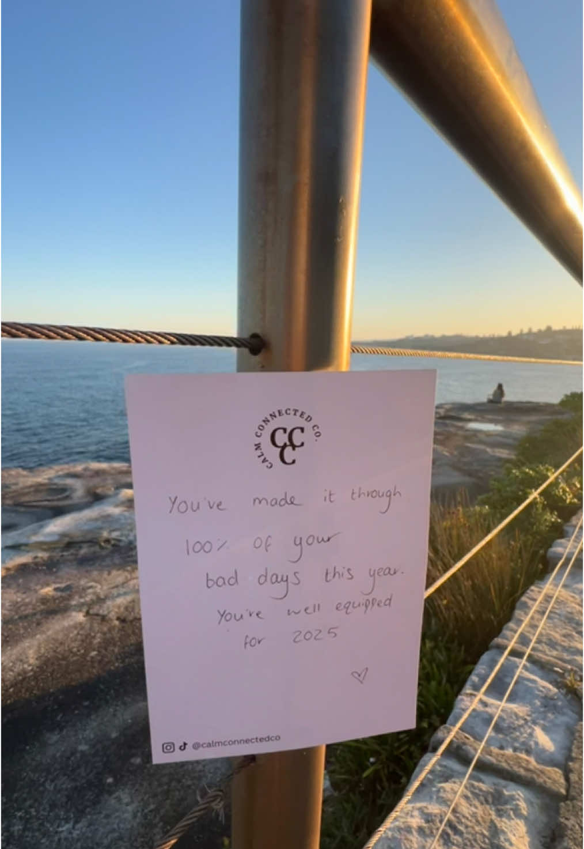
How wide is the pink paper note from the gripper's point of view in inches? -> 5.9 in.
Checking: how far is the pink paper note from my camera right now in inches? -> 12.3 in.
